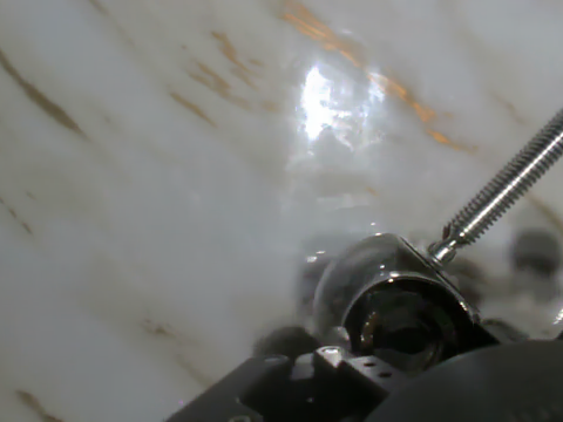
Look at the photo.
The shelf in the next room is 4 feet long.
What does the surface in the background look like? White marble with brown and gold veins
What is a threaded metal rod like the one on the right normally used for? Fastening or joining parts together
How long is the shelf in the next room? 4 feet
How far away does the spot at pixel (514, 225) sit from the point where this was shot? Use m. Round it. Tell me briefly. Depth: 0.28 metres.
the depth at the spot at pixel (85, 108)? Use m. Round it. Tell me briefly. 0.30 metres, roughly.
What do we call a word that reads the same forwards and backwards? It is called a palindrome.
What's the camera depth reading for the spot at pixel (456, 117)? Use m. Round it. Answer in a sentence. I'd say 0.28 metres.
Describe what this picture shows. A shiny silvery metal piece with a round dark opening and a threaded rod sits against a glossy marble-patterned surface, with dark gripper parts at the bottom edge.
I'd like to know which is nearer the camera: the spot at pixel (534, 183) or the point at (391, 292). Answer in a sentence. It's the point at (391, 292).
